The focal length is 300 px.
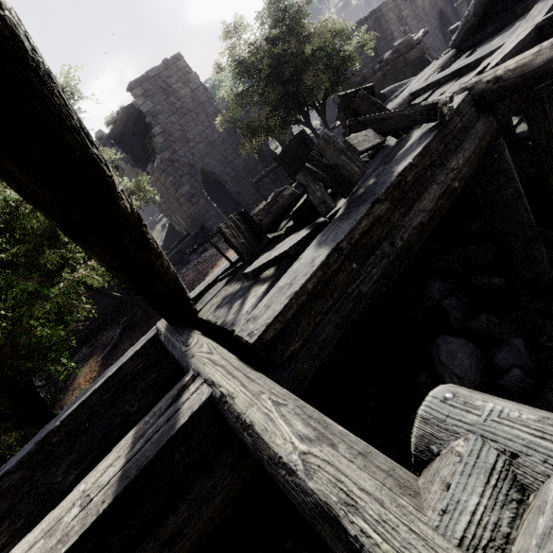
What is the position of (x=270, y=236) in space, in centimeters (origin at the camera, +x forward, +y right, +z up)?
(368, -7, 49)

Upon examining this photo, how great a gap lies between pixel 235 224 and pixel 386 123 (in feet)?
7.50

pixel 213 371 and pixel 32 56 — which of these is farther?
pixel 213 371

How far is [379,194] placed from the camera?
122 inches

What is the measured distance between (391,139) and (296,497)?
5113mm

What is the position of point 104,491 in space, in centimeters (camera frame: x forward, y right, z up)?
(213, -122, -151)

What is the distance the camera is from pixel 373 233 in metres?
3.08

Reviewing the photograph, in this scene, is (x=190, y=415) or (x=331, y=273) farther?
(x=331, y=273)

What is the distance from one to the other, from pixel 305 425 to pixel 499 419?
0.81 meters

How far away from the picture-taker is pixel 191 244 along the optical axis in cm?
1956

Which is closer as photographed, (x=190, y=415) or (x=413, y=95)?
(x=190, y=415)

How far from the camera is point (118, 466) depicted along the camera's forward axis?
7.39 feet

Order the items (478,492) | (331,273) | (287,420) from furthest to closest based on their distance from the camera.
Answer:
(331,273) → (287,420) → (478,492)

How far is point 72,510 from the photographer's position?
217 cm

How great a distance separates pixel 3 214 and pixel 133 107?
1648 cm

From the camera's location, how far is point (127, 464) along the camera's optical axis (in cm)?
222

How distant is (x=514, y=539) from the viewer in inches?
31.7

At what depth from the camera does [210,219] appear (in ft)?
62.6

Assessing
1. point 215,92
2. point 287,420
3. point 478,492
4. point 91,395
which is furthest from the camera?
point 215,92

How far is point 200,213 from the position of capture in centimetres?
1880

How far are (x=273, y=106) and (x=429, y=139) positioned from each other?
1227cm

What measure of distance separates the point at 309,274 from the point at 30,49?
215 centimetres

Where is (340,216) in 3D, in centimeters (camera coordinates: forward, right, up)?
(326, 69, 66)
